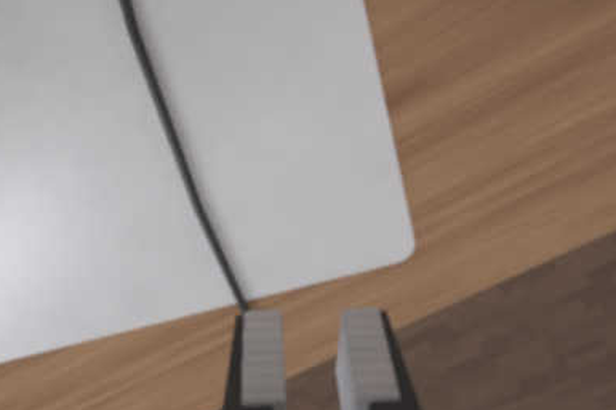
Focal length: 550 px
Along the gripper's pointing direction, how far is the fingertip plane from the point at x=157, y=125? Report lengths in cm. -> 7.9 centimetres.
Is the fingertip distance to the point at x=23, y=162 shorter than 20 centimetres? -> Yes
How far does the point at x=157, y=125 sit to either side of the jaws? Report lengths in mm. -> That's 44 millimetres to the left.
